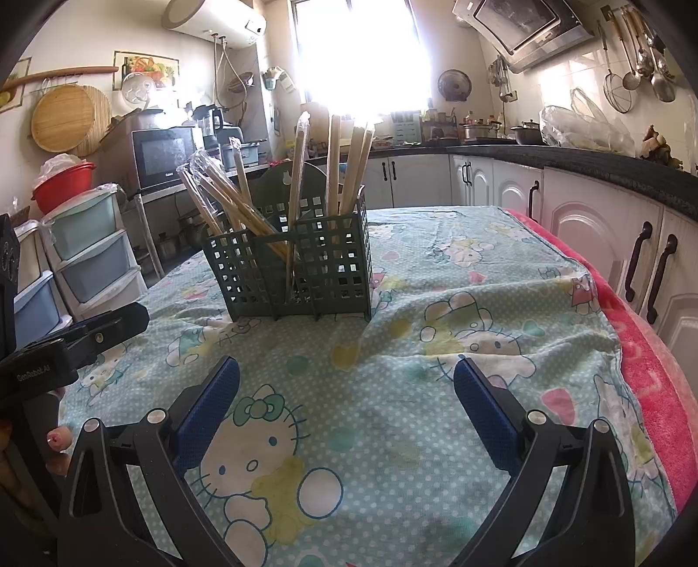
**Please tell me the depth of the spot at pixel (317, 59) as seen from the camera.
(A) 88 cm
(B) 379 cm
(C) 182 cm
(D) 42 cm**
C

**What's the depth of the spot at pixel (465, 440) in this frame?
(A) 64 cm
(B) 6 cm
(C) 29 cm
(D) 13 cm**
D

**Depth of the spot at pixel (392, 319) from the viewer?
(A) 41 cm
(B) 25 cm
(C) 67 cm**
B

